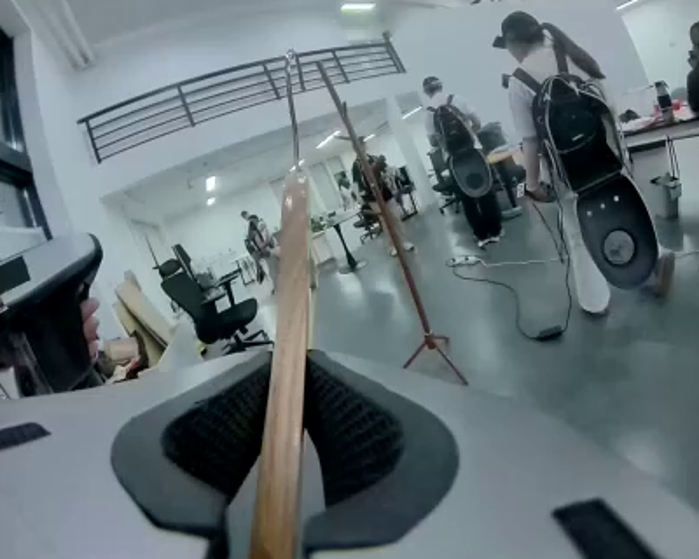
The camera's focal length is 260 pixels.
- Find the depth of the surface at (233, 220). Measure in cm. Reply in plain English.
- Relative to the camera, the surface at (233, 220) sits at a depth of 783.2 cm.
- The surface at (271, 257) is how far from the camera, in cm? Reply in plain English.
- In camera coordinates, the surface at (271, 257) has a depth of 468.2 cm.
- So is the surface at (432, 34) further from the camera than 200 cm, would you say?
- yes
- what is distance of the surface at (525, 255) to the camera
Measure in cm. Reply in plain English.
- The surface at (525, 255) has a depth from the camera of 224.0 cm.
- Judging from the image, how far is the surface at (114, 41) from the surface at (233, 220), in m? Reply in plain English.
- The distance of the surface at (114, 41) from the surface at (233, 220) is about 6.087 m.
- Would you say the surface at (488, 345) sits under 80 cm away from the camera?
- no
